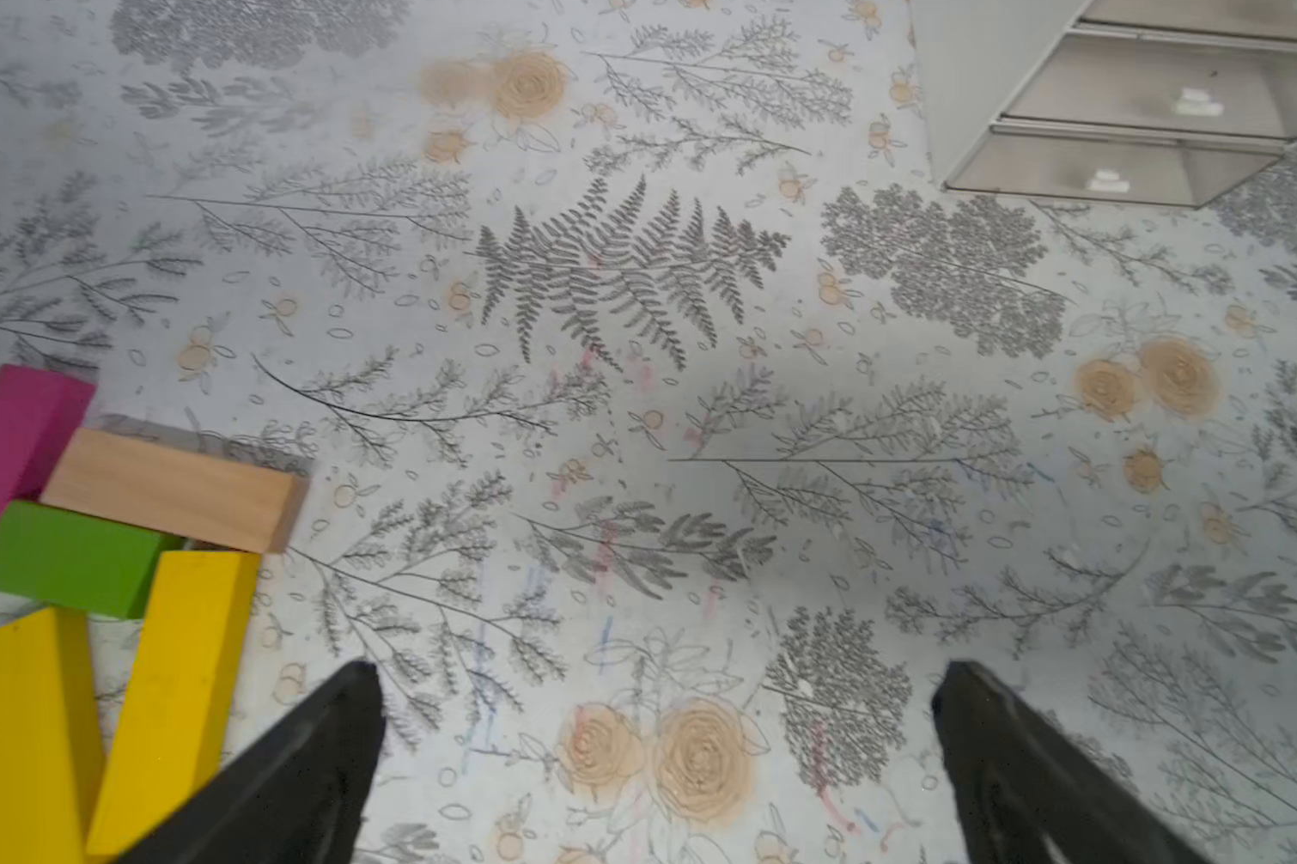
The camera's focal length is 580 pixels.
What's the camera depth reading for the short magenta block located at (x=35, y=402)?
A: 23.8 cm
B: 55.4 cm
C: 84.6 cm
D: 36.3 cm
A

Kindly provide the distance between the long plain tan wooden block located at (x=224, y=502) and the short magenta block located at (x=35, y=402).
A: 19.3 cm
B: 40.7 cm
C: 9.1 cm
D: 85.9 cm
C

How big is the long plain tan wooden block located at (x=224, y=502) along its longest side?
A: 4.4 cm
B: 9.7 cm
B

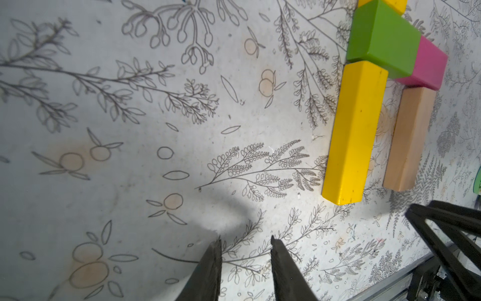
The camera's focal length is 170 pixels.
What's the camera depth reading for the tan block located at (x=416, y=104)?
A: 4.1 cm
B: 28.1 cm
C: 14.7 cm
D: 7.7 cm
C

Kindly provide the distance between the green block located at (x=384, y=39) and the yellow block located at (x=364, y=77).
A: 0.7 cm
B: 2.6 cm
C: 1.4 cm
B

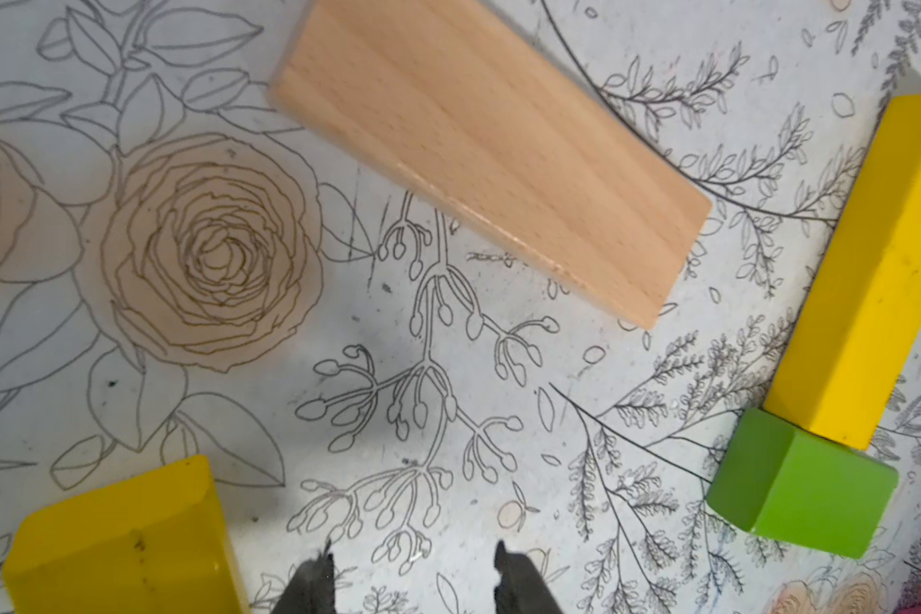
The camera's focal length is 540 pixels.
What's the camera depth reading for the tan wood block located at (x=415, y=80)?
A: 4.6 cm
B: 8.6 cm
C: 16.1 cm
B

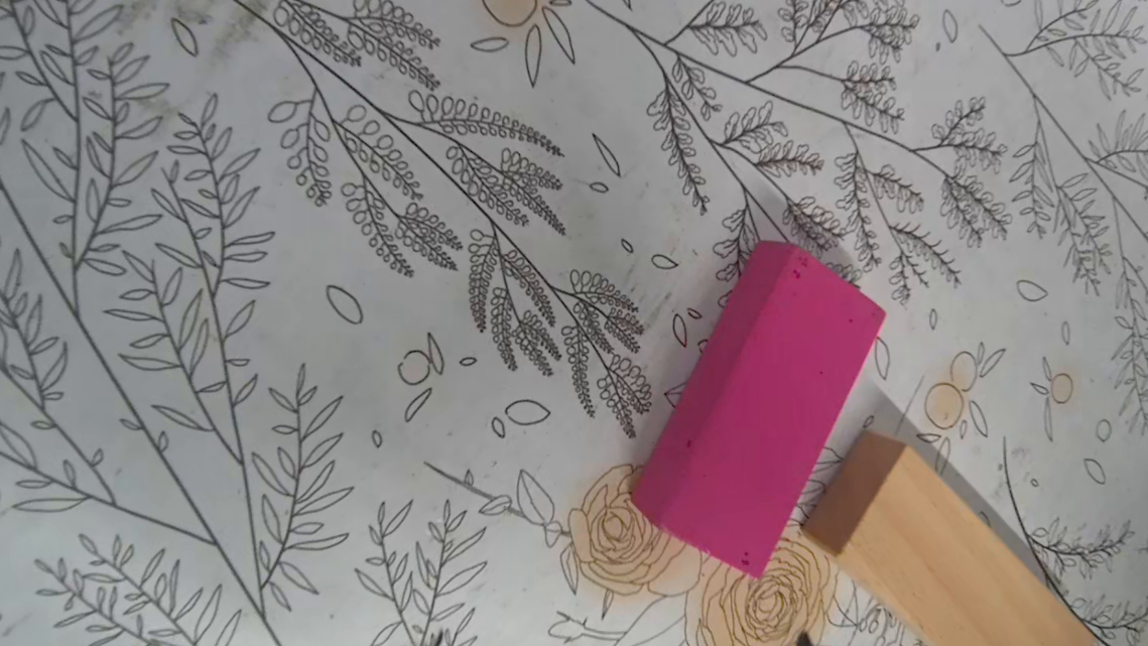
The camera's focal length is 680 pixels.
What's the camera depth reading for the tan wood block located at (x=891, y=521)?
A: 3.9 cm
B: 30.5 cm
C: 15.4 cm
D: 7.8 cm
C

